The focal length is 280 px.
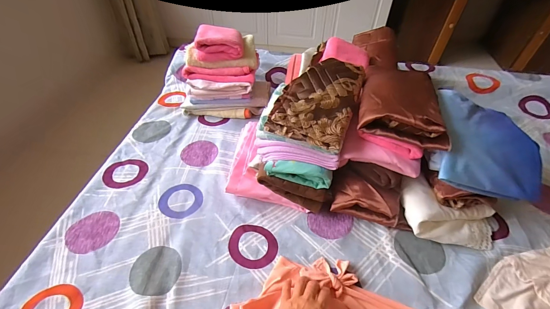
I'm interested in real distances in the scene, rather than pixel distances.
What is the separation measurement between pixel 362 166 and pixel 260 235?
0.247 m

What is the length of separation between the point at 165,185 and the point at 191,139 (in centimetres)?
15.8

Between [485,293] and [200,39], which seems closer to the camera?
[485,293]

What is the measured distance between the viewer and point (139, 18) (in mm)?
1610

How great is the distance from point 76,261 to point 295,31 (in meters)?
1.595

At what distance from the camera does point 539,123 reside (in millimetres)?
795

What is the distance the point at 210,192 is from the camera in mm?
625

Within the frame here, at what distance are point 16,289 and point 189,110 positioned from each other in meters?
0.524

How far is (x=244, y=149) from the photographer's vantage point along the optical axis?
25.79 inches

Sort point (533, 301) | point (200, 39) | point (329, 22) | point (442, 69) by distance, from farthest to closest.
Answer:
point (329, 22) → point (442, 69) → point (200, 39) → point (533, 301)

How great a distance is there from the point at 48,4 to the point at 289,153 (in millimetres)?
1330

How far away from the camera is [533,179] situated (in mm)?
471

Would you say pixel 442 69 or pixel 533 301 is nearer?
pixel 533 301

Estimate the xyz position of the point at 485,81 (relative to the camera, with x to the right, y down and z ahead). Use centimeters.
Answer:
(64.1, -22.2, 84.2)

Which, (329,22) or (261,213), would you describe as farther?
(329,22)

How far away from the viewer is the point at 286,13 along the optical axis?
64.14 inches

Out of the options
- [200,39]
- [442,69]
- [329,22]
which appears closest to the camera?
[200,39]

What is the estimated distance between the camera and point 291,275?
488 millimetres

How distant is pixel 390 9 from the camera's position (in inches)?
58.96

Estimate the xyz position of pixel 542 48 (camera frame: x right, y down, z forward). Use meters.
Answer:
(1.429, -0.568, 1.475)

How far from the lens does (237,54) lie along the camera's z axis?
0.694 m

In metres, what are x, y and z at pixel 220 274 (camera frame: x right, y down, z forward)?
(-0.099, 0.217, 0.501)

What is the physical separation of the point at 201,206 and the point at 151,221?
0.104 metres
